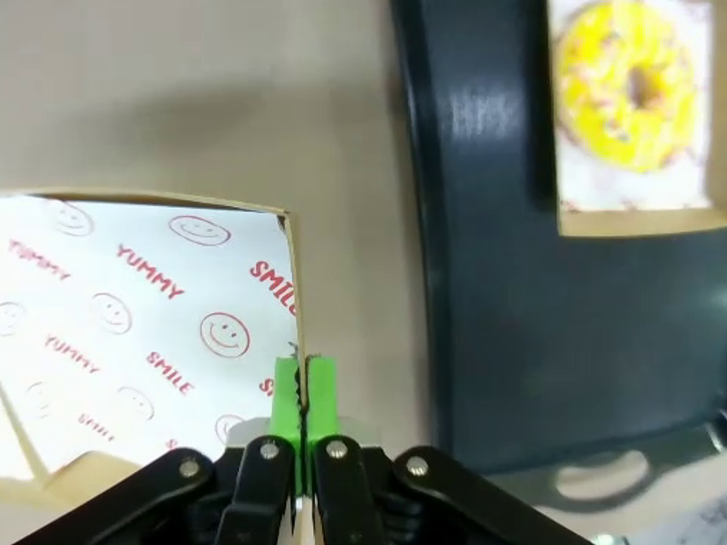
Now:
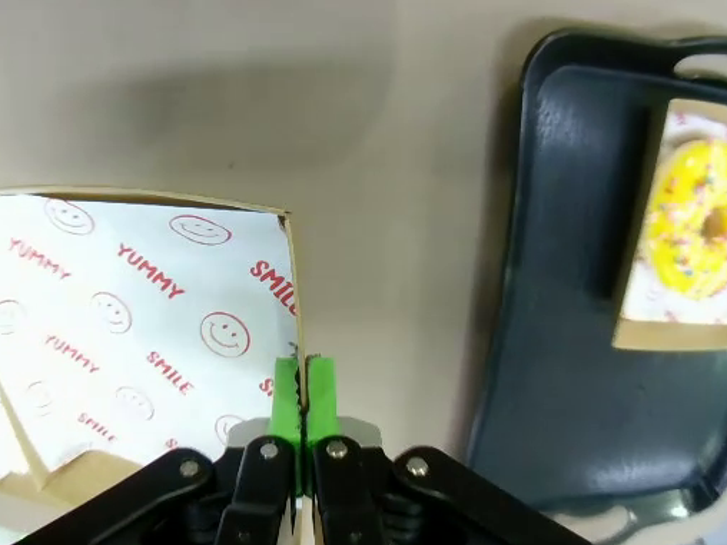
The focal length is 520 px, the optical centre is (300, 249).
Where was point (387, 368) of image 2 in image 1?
[327, 305]
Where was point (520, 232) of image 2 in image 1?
[428, 131]
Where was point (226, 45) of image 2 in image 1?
[122, 6]
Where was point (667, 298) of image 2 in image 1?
[617, 182]
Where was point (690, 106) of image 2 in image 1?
out of view
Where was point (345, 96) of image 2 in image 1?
[231, 29]
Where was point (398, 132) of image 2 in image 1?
[286, 53]
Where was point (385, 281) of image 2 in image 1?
[304, 207]
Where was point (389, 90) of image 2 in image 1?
[271, 16]
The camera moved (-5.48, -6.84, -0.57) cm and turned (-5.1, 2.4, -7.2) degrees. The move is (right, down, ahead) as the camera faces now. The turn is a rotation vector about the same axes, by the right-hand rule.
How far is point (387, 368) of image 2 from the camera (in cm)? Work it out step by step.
Match in image 1: (327, 305)
Lens distortion: small
Corrected for the turn = (327, 305) rotated by (5.1, -2.4, 7.2) degrees = (301, 260)
Shift in y = 260 - 368 = -108 px
Pixels from centre = 260 - 249 = 11 px
Depth = (focal length * move down - pixels from centre * move ahead) / shift = (520 * (-6.84) - 11 * (-0.57)) / (-108) = (-3556.8 - (-6.27)) / (-108) = -3550.53 / (-108) = 32.9 cm
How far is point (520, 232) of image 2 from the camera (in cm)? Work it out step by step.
Match in image 1: (428, 131)
Lens distortion: too large to triangulate
Depth by eye ≈ 26.8 cm
